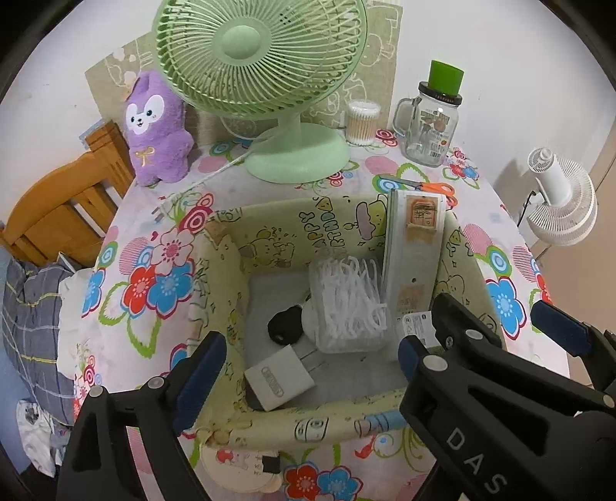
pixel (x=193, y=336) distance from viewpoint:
120 millimeters
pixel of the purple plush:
(x=158, y=127)
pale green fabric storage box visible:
Yes
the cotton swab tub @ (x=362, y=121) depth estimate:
336 millimeters
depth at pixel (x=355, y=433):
93 millimeters
